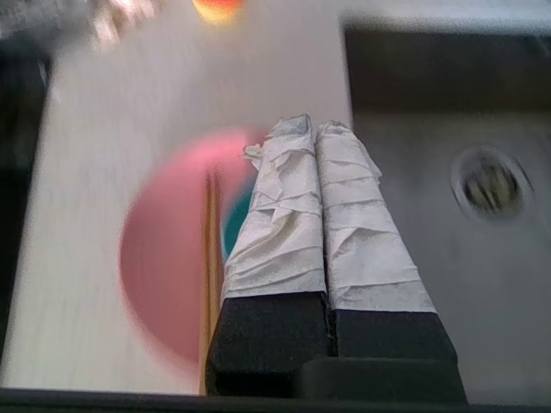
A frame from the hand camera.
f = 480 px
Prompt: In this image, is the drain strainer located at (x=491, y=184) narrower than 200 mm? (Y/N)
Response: Y

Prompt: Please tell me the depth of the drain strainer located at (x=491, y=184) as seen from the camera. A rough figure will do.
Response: It's 67 cm away.

